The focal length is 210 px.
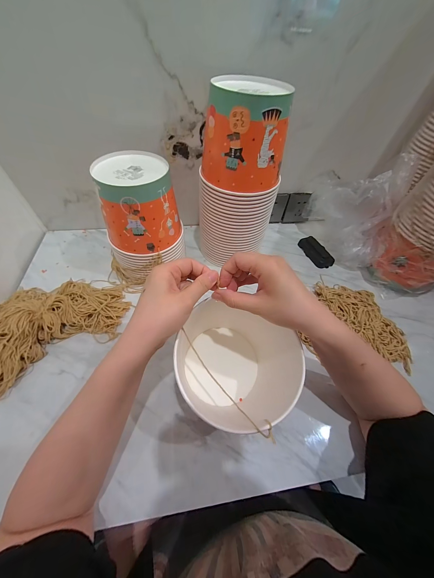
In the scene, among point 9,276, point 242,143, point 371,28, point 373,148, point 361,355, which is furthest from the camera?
point 373,148

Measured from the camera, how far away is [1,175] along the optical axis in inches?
17.74

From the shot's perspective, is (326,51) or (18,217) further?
(18,217)

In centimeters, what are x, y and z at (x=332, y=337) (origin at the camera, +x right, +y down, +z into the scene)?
(13.3, 5.7, 24.4)

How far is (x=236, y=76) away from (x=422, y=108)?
1.471ft

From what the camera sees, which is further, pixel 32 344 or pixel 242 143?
pixel 32 344

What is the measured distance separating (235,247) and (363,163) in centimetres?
42.0

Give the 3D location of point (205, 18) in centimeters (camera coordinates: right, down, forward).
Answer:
(-1.9, -43.8, 34.2)

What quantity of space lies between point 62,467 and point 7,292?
425 millimetres

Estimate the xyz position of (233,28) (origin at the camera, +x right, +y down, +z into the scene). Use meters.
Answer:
(0.028, -0.434, 0.352)

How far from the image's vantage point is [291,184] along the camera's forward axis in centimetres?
57.3

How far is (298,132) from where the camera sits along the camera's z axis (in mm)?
488

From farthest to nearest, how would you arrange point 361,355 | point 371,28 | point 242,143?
point 371,28 → point 242,143 → point 361,355

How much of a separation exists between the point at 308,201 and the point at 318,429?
543mm

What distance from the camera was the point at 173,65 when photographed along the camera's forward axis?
372 millimetres

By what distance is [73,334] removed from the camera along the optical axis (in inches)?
16.19

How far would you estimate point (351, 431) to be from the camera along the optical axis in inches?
13.43

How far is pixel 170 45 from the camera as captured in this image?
355 millimetres

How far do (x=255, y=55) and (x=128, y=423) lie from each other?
656 millimetres

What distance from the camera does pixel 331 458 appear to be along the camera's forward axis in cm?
32.2

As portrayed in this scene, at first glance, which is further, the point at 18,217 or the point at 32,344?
the point at 18,217

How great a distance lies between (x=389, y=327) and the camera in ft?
1.35

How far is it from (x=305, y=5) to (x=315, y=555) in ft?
2.42
